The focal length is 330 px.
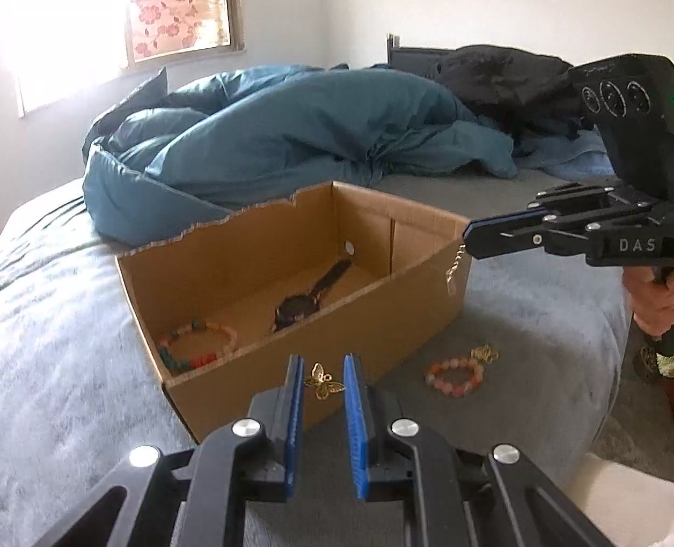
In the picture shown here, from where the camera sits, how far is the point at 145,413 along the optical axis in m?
0.241

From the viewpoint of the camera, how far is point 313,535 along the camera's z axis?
162 millimetres

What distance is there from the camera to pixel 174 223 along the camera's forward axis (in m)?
0.543

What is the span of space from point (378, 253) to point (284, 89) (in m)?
0.404

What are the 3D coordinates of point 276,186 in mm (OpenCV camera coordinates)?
(-116, -168, 617)

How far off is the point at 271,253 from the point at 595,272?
50.8 centimetres

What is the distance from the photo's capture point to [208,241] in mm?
350

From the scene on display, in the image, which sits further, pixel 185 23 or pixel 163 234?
pixel 185 23

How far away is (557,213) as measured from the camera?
0.166m

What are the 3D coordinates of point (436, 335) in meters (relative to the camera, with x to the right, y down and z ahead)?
(0.103, 0.064, 0.330)

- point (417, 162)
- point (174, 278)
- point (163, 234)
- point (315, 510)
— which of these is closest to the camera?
point (315, 510)

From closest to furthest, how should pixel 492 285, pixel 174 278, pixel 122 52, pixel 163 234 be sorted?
pixel 174 278 < pixel 492 285 < pixel 163 234 < pixel 122 52

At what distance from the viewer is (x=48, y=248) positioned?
1.799 ft

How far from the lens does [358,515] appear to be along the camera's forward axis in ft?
0.575

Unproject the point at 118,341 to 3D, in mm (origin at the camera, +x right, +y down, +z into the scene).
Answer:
(-257, 78, 323)

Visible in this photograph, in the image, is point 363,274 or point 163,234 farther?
point 163,234

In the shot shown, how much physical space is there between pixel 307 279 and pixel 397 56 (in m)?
1.665

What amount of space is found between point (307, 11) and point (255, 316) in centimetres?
230.0

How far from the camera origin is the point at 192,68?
60.48 inches

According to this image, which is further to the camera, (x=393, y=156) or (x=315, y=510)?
(x=393, y=156)

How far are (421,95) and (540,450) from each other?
840 mm

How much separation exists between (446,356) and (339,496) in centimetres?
17.0

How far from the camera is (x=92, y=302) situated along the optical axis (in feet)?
1.294
